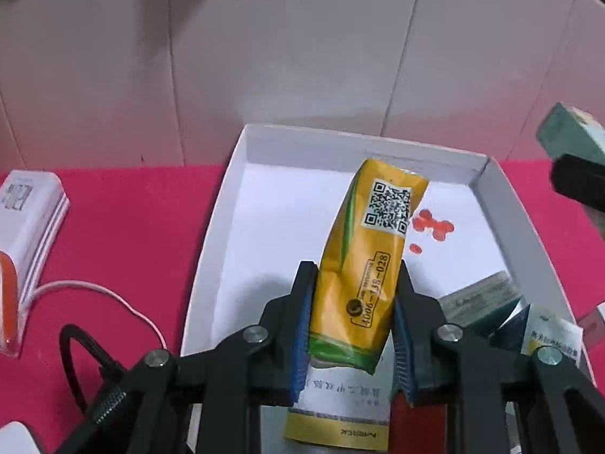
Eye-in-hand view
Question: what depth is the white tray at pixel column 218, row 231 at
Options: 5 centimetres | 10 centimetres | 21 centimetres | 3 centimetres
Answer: 21 centimetres

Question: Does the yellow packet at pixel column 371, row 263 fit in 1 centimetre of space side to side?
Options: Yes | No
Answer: No

